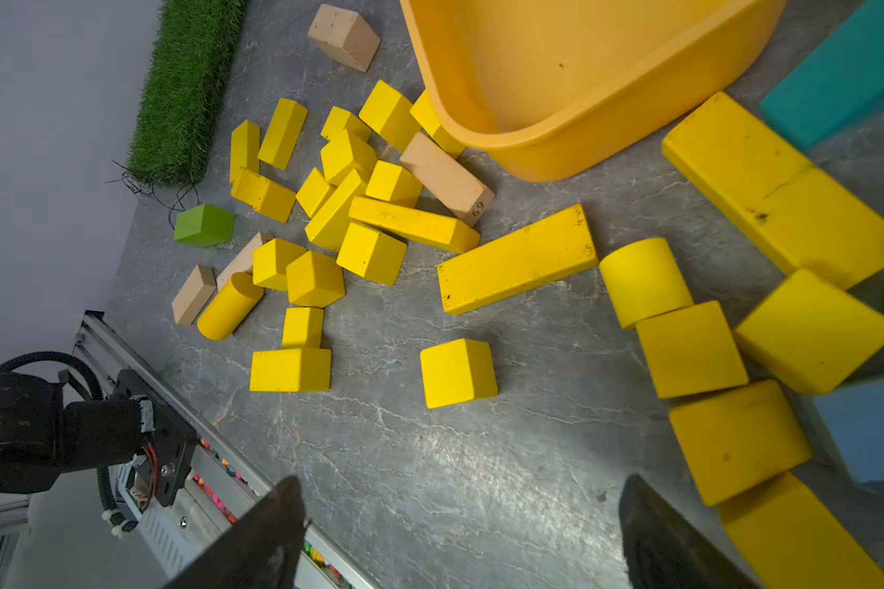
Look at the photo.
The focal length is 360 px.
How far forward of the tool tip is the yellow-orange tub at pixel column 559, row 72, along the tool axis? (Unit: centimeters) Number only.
18.5
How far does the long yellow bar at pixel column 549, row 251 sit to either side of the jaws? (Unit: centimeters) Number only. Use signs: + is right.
4.6
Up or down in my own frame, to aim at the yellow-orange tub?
up
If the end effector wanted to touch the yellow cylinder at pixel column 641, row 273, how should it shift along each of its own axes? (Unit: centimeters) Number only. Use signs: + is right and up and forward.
7.7, 2.8, 7.8
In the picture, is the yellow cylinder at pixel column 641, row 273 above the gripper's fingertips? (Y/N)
Y
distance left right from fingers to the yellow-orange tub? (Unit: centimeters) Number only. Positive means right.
5.9
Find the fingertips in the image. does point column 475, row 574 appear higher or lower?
lower
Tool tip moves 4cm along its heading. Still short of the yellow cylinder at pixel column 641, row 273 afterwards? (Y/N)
Y
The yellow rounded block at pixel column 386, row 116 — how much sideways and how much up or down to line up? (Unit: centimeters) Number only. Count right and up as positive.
-5.1, 8.2
